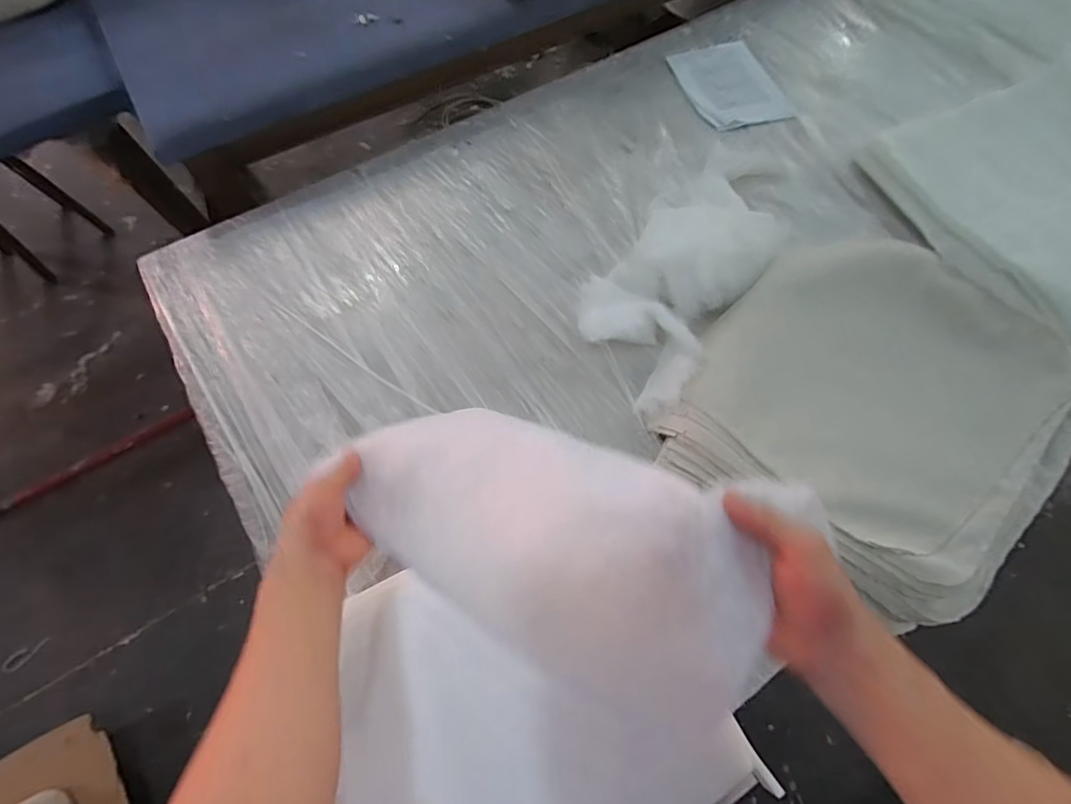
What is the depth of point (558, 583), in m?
0.42
